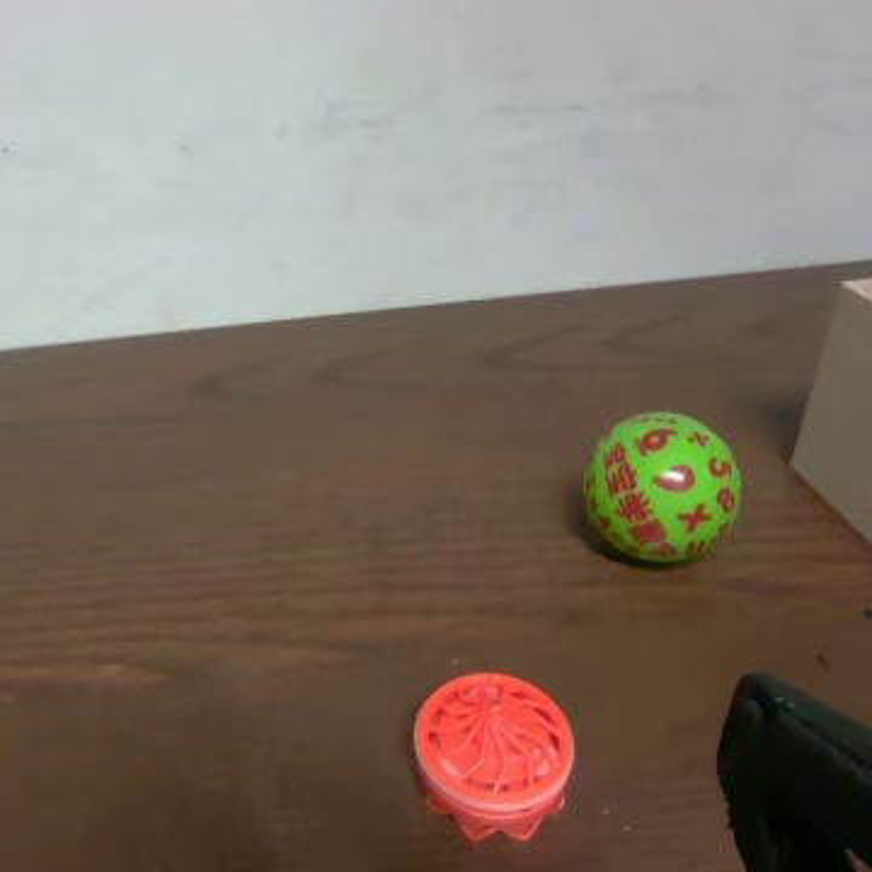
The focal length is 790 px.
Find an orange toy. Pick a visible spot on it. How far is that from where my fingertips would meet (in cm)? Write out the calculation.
Where the fingertips would meet: at (327, 716), depth ~ 9.5 cm
Orange toy: at (492, 730), depth ~ 26.0 cm
Forward = object depth - fingertip depth = 26.0 - 9.5 = 16.5 cm
Right of the fingertips ~ 5.3 cm
Down from the fingertips ~ 6.3 cm
Distance = sqrt(forward**2 + right**2 + down**2) = sqrt(16.5**2 + 5.3**2 + 6.3**2) = 18.4 cm
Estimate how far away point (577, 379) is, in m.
0.508
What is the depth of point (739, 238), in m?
0.613
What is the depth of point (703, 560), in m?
0.359
